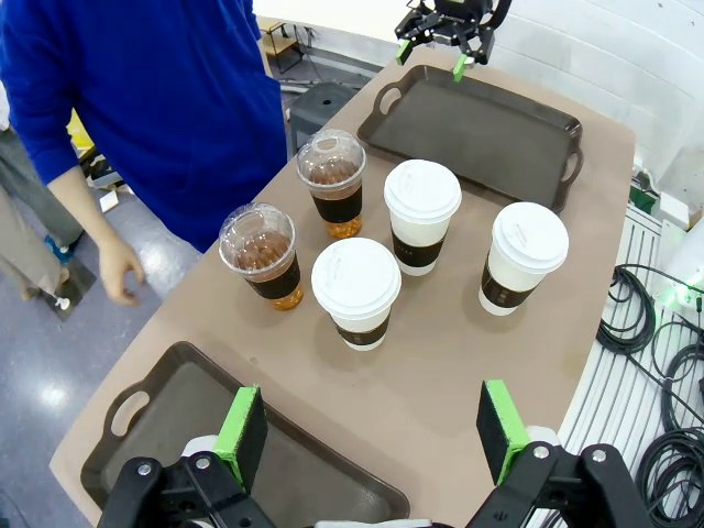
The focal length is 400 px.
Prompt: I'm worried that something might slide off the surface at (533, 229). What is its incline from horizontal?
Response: 2 deg

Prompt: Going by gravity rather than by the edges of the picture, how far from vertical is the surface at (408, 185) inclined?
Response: 87 deg

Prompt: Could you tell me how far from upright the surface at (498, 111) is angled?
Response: 88 deg

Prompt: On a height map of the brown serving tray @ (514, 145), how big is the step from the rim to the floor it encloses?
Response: 22 mm

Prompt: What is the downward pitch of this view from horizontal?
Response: 60 deg

